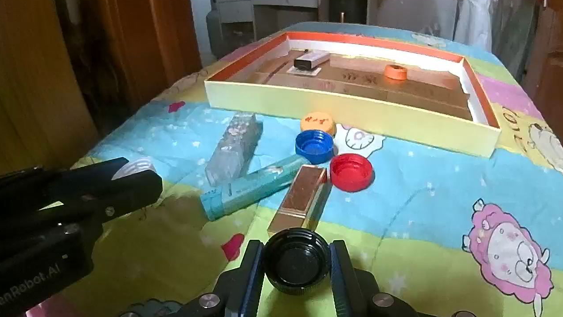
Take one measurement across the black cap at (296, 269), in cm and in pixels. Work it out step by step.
Physical span ≈ 3.0 cm
Edges: (295, 295), (299, 227)
Span in the image = √((299 - 295)² + (295 - 227)²) = 68 px
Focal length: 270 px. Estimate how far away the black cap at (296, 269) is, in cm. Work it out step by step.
Depth = focal length × physical span / span in the image = 270 × 3.0 / 68 = 11.9 cm
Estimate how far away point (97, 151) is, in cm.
24.0
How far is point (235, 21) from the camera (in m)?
1.801
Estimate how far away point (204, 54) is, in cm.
258.2
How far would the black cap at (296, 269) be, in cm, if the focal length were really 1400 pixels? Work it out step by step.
Depth = focal length × physical span / span in the image = 1400 × 3.0 / 68 = 61.8 cm
